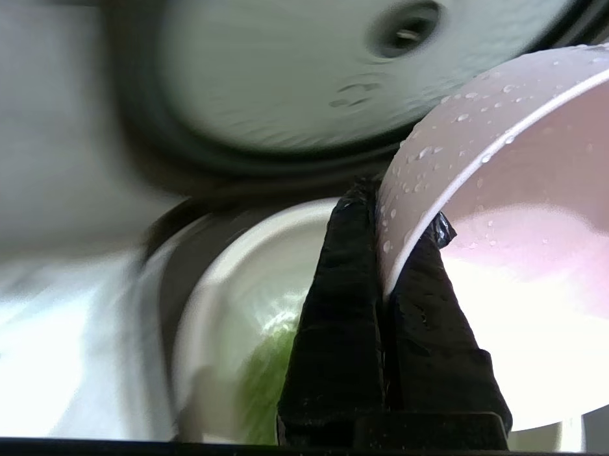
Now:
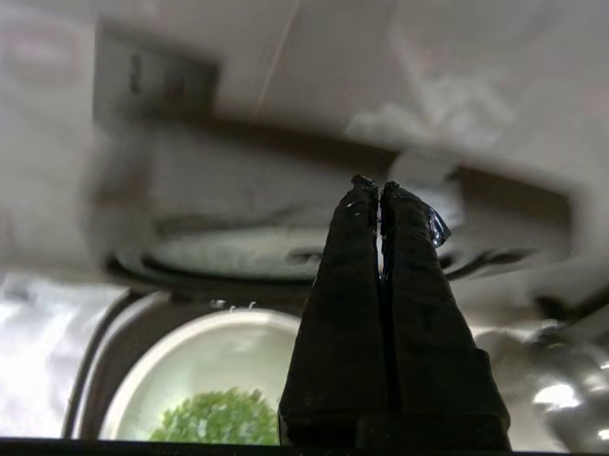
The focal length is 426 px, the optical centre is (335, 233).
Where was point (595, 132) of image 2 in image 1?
out of view
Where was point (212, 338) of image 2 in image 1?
[284, 251]
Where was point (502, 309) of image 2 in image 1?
hidden
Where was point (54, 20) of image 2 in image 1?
out of view
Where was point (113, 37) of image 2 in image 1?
out of view
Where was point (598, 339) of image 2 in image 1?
out of view
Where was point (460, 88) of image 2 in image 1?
out of view
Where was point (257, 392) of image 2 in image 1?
hidden
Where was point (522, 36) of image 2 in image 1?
out of view
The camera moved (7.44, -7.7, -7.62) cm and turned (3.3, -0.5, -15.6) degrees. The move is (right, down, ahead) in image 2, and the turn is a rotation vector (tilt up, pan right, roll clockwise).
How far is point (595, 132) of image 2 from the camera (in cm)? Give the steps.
Same point in image 1: out of view, so can't triangulate
Depth by eye ≈ 49.9 cm
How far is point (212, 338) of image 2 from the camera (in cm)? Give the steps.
Same point in image 1: (284, 251)
Lens distortion: small
Corrected for the turn = (284, 251) rotated by (-3.3, 0.5, 15.6) degrees = (281, 261)
Parallax in y = 261 − 338 = -77 px
Pixels from centre = 261 − 233 = 28 px
Depth = (focal length × move down − pixels from centre × move ahead) ÷ parallax = (426 × (-7.7) − 28 × (-7.62)) ÷ (-77) = (-3280.2 − (-213.36)) ÷ (-77) = -3066.84 ÷ (-77) = 39.8 cm
